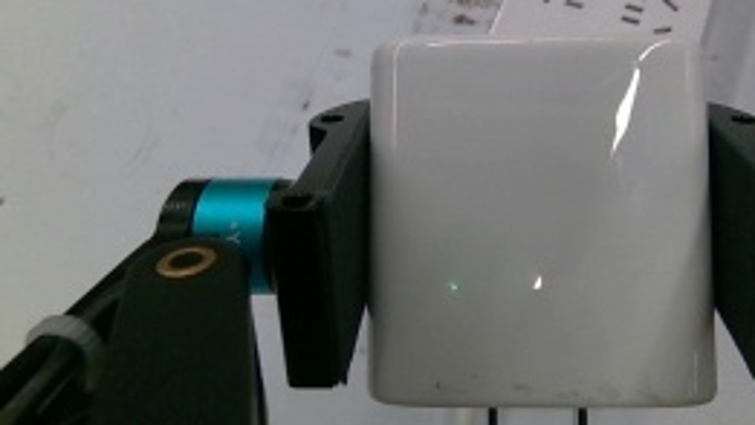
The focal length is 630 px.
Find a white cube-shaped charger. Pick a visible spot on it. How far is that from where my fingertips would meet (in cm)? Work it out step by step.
Where the fingertips would meet: at (528, 183), depth ≈ 11.4 cm
White cube-shaped charger: at (545, 270), depth ≈ 7.5 cm
Ahead = object depth - fingertip depth = 7.5 - 11.4 = -3.9 cm
Right of the fingertips ≈ -0.1 cm
Down from the fingertips ≈ 0.8 cm
Distance = √(ahead² + right² + down²) = √((-3.9)² + (-0.1)² + 0.8²) = 4.0 cm
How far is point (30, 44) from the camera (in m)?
0.323
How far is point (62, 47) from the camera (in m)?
0.321
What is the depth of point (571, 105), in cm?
7.6
